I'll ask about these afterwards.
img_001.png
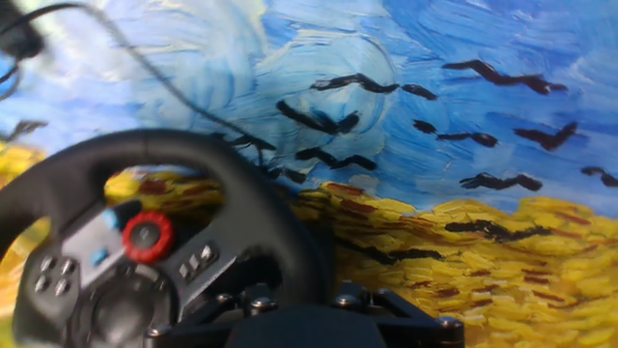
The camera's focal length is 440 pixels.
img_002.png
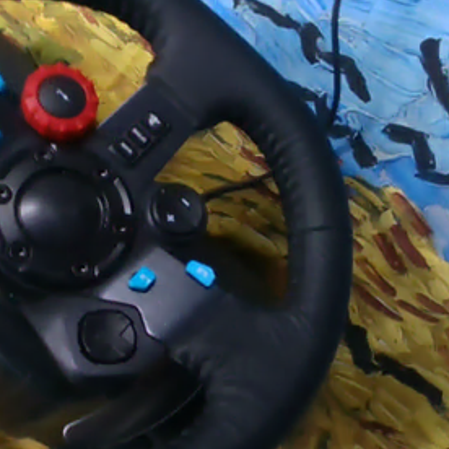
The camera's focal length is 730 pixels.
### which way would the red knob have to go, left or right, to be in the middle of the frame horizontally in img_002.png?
right

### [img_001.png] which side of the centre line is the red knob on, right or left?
left

